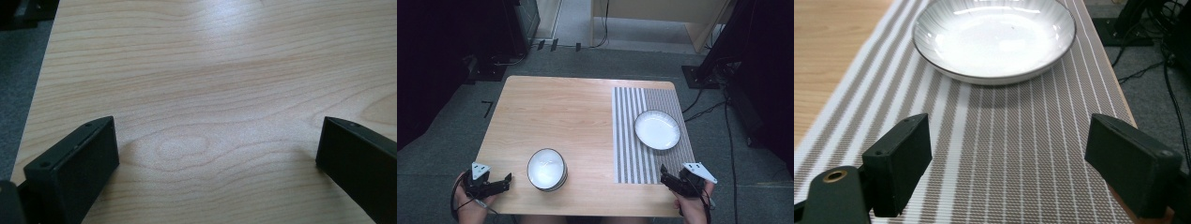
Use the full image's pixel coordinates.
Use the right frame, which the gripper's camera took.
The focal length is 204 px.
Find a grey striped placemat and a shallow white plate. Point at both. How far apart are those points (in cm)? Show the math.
Grey striped placemat: pixel (1004, 135), depth ≈ 18.2 cm
Shallow white plate: pixel (994, 35), depth ≈ 25.9 cm
Offset in the image plane ≈ 11.9 cm
Depth offset = 25.9 − 18.2 = 7.7 cm
Distance = √(offset in the image plane² + depth offset²) = √(11.9² + 7.7²) = 14.2 cm
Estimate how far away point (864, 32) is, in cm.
28.7
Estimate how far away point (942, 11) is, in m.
0.265
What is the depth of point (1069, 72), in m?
0.225
